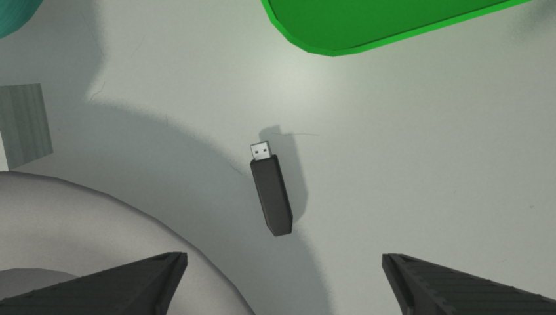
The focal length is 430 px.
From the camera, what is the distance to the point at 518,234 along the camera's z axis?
19.3 cm

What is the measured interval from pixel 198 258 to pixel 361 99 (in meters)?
0.10

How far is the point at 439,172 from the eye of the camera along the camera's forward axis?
0.19m

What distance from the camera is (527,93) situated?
0.18 metres

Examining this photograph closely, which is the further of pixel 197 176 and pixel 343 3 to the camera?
pixel 197 176

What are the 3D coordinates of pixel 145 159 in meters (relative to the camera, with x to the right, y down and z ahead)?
(-0.059, 0.001, 0.194)

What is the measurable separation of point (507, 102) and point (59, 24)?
189mm

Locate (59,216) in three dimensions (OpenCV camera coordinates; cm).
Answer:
(-9.4, 2.5, 18.6)

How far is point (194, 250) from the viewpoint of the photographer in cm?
18.0

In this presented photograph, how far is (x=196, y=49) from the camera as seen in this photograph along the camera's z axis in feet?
0.59

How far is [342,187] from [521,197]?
0.08 m

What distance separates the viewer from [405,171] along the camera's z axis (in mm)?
189

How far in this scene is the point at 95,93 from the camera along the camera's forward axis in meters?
0.19

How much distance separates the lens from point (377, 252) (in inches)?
7.80

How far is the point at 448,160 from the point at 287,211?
0.07 meters
